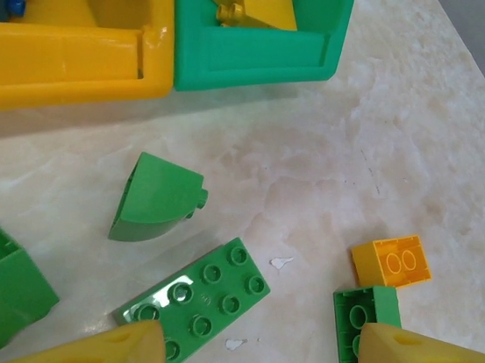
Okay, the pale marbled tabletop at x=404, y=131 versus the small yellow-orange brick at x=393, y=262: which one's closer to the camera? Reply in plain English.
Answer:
Checking the pale marbled tabletop against the small yellow-orange brick at x=393, y=262, the one with less depth is the small yellow-orange brick.
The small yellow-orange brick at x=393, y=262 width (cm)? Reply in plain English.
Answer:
The physical width of the small yellow-orange brick at x=393, y=262 comes out to 3 cm.
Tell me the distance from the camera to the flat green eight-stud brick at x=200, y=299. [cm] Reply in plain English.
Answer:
Looking through the camera, the flat green eight-stud brick at x=200, y=299 is about 15 cm away.
